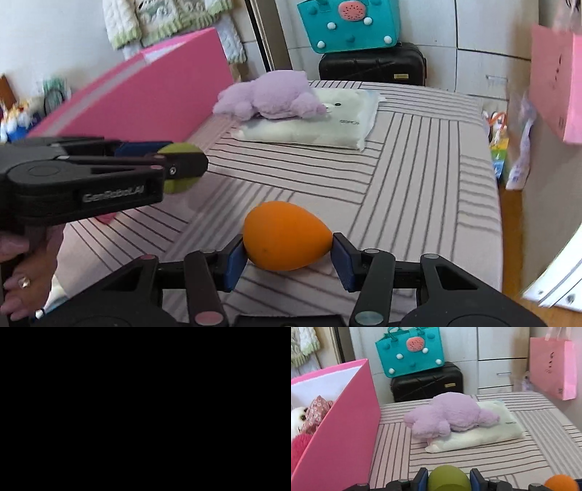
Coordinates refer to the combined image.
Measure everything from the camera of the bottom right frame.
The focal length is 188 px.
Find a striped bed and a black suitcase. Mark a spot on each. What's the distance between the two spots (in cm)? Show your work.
Striped bed: pixel (534, 450), depth ≈ 24.1 cm
Black suitcase: pixel (427, 382), depth ≈ 83.8 cm
Gap across the image ≈ 32.2 cm
Depth gap = 83.8 - 24.1 = 59.7 cm
Straight-line distance = sqrt(gap across the image^2 + depth gap^2) = sqrt(32.2^2 + 59.7^2) = 67.8 cm
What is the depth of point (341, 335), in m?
0.951
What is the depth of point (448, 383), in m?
0.864
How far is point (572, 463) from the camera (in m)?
0.213
